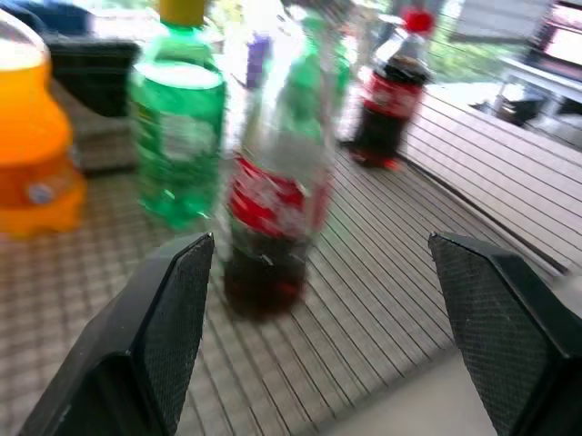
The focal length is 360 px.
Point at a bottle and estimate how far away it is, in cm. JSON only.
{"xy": [176, 81], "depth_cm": 20.8}
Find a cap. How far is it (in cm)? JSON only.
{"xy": [191, 17], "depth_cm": 19.9}
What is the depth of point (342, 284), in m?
0.261
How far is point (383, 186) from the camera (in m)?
0.383
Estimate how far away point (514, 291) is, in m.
0.068
